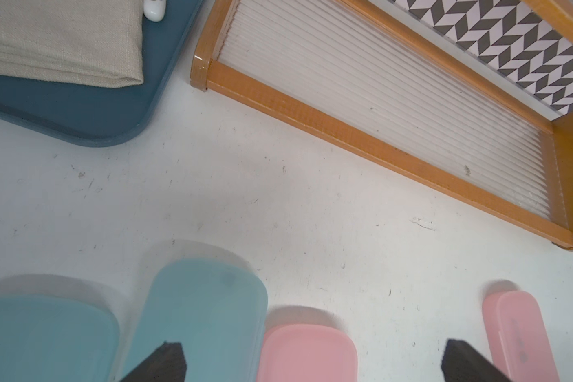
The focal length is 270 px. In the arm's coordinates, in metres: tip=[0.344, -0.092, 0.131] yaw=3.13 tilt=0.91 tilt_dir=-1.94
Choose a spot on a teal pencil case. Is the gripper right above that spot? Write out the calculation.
Teal pencil case: at (207, 313)
Where the gripper would land: (234, 327)
Gap right in the image ≈ -0.019 m
Gap up in the image ≈ 0.009 m
Image right, in the arm's axes = (cos(yaw), sin(yaw)) = (cos(3.13), sin(3.13)) = (-1.000, 0.012)
Image up, in the arm's axes = (-sin(yaw), cos(yaw)) = (-0.012, -1.000)
Move = gap right · image right + gap up · image up = -0.019 · (-1.000, 0.012) + 0.009 · (-0.012, -1.000) = (0.019, -0.009) m
Goal = tip + move = (0.344, -0.092) + (0.019, -0.009) = (0.363, -0.101) m
Distance to move = √(0.019² + (-0.009)²) = 0.021 m
Lined up (within 0.02 m)? 0.021 ≥ 0.02, so no
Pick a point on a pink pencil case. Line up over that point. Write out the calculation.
Pink pencil case: at (309, 371)
Where the gripper would land: (234, 327)
Gap right in the image ≈ 0.058 m
Gap up in the image ≈ -0.030 m
Image right, in the arm's axes = (cos(yaw), sin(yaw)) = (cos(3.13), sin(3.13)) = (-1.000, 0.012)
Image up, in the arm's axes = (-sin(yaw), cos(yaw)) = (-0.012, -1.000)
Move = gap right · image right + gap up · image up = 0.058 · (-1.000, 0.012) + (-0.030) · (-0.012, -1.000) = (-0.058, 0.031) m
Goal = tip + move = (0.344, -0.092) + (-0.058, 0.031) = (0.286, -0.061) m
Distance to move = √((-0.058)² + 0.031²) = 0.066 m
Lined up already (within 0.02 m)? 0.066 ≥ 0.02, so no
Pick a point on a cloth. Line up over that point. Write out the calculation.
Cloth: at (13, 8)
Where the gripper would land: (234, 327)
Gap right in the image ≈ -0.163 m
Gap up in the image ≈ 0.185 m
Image right, in the arm's axes = (cos(yaw), sin(yaw)) = (cos(3.13), sin(3.13)) = (-1.000, 0.012)
Image up, in the arm's axes = (-sin(yaw), cos(yaw)) = (-0.012, -1.000)
Move = gap right · image right + gap up · image up = -0.163 · (-1.000, 0.012) + 0.185 · (-0.012, -1.000) = (0.161, -0.187) m
Goal = tip + move = (0.344, -0.092) + (0.161, -0.187) = (0.505, -0.279) m
Distance to move = √(0.161² + (-0.187)²) = 0.247 m
Lined up already (within 0.02 m)? 0.247 ≥ 0.02, so no
